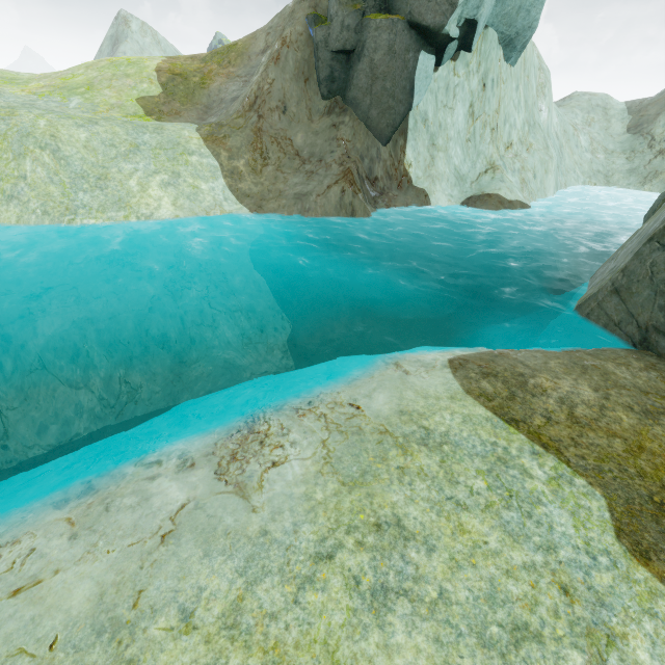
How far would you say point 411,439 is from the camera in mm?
5324

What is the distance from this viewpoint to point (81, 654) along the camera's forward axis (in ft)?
10.0

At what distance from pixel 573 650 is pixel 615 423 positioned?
393cm

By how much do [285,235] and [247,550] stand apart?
1480 centimetres

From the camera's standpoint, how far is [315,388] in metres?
6.66

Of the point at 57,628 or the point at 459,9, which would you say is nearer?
the point at 57,628

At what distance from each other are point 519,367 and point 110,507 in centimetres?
748

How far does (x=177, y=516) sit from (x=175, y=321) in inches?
419

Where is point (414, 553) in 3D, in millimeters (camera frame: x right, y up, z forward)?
(962, -2604, 3922)

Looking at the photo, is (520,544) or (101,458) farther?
(101,458)

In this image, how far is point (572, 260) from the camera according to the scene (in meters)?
25.6

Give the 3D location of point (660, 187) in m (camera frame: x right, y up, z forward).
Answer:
(28.25, 12.49, 28.66)

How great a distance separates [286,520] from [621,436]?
5626 mm

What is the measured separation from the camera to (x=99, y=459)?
5.49 meters

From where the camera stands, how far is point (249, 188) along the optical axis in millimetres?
17297

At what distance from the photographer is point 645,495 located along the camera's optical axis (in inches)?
185

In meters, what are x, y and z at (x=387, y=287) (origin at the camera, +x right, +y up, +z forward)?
(2.89, 2.39, 17.59)

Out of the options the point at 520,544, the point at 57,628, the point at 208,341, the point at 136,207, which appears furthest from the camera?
the point at 136,207

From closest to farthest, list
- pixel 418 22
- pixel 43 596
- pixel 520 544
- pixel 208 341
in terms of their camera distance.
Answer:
1. pixel 43 596
2. pixel 520 544
3. pixel 208 341
4. pixel 418 22

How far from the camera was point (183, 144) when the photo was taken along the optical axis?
16969 millimetres

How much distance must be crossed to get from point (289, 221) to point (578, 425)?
47.6 feet

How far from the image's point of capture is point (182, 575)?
362 cm

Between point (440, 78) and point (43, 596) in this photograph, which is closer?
point (43, 596)
